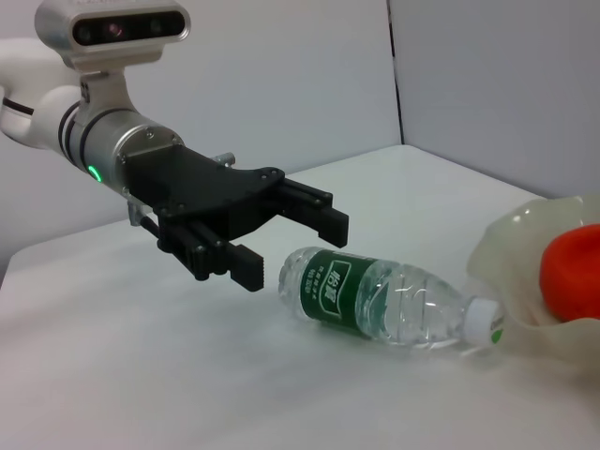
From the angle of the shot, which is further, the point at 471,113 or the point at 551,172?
the point at 471,113

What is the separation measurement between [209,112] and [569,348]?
0.59 metres

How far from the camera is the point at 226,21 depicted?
769mm

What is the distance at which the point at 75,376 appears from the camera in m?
0.47

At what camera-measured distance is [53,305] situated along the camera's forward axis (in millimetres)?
602

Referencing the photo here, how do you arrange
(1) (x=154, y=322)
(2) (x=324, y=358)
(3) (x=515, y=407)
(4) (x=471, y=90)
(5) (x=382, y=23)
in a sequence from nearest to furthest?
1. (3) (x=515, y=407)
2. (2) (x=324, y=358)
3. (1) (x=154, y=322)
4. (4) (x=471, y=90)
5. (5) (x=382, y=23)

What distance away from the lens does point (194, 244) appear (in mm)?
288

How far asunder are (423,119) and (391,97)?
2.87 inches

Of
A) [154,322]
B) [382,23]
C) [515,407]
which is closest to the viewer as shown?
[515,407]

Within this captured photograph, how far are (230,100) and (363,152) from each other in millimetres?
227

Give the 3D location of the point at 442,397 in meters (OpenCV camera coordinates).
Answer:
(0.091, 0.113, 0.379)

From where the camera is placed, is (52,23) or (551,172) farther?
(551,172)

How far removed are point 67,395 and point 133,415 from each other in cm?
7.3

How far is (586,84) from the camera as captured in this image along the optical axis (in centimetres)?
53.8

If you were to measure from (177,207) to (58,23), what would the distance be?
0.385ft

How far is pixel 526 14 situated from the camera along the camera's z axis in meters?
0.58

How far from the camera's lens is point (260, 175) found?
0.34 meters

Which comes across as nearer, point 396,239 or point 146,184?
point 146,184

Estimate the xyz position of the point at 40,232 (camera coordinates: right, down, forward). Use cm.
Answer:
(-37.1, 0.9, 80.2)

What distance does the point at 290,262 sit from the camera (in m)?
0.47

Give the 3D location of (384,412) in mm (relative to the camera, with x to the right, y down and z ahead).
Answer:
(52, 122, 375)

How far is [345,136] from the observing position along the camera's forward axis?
88.3 centimetres

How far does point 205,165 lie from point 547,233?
29.4 cm
